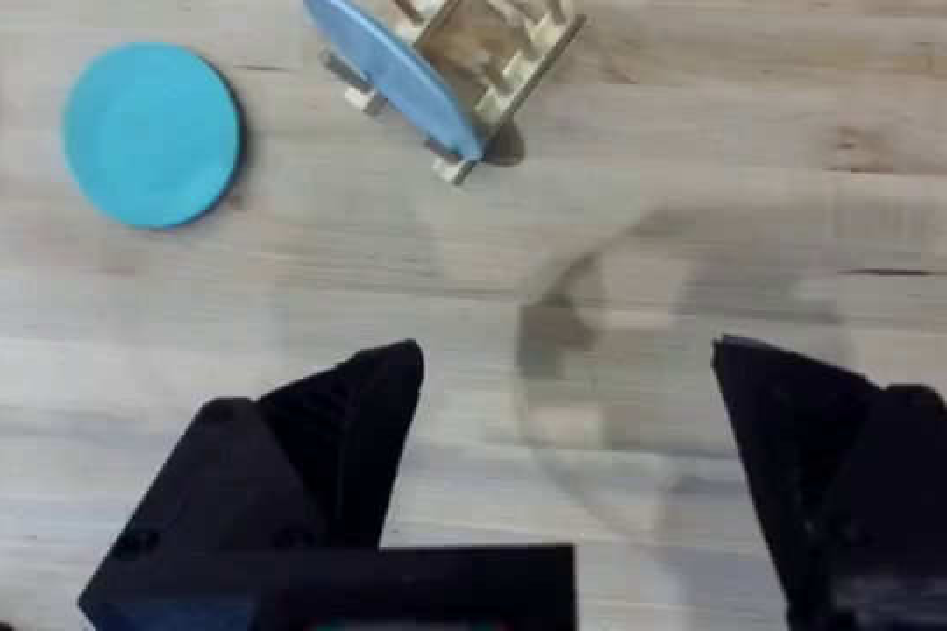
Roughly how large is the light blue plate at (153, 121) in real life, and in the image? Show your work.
True span ≈ 11.3 cm
Opposite edges: (152, 44), (152, 226)
Apparent span = 226 − 44 = 182 px
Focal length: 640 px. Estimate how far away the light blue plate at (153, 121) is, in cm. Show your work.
Depth = focal length × true span / apparent span = 640 × 11.3 / 182 = 39.7 cm
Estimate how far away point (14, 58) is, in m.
0.41
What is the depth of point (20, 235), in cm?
41.7
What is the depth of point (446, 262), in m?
0.40
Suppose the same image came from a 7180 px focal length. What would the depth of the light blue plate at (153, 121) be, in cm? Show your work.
Depth = focal length × true span / apparent span = 7180 × 11.3 / 182 = 445.8 cm
